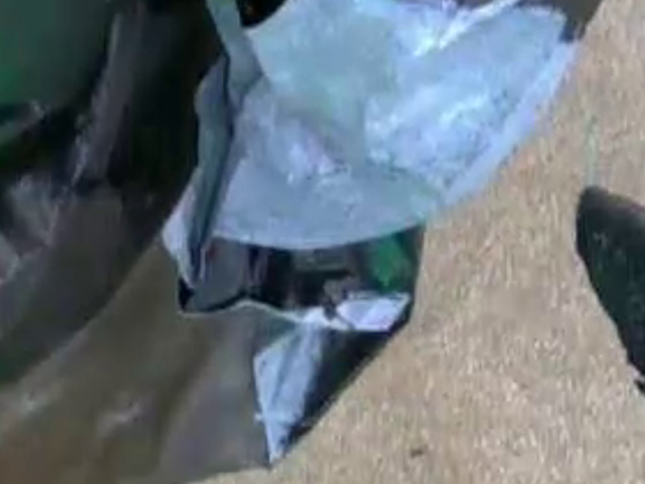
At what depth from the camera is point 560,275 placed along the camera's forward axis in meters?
0.39

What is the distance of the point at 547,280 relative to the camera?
0.39 m

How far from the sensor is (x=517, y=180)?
1.304 feet

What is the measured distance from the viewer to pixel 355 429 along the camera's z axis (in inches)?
15.55

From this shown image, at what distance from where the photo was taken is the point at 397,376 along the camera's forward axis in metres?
0.40

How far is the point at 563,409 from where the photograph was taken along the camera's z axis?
15.00 inches

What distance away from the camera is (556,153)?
1.303 ft

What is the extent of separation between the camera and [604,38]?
0.40m

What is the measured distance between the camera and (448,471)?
385 millimetres
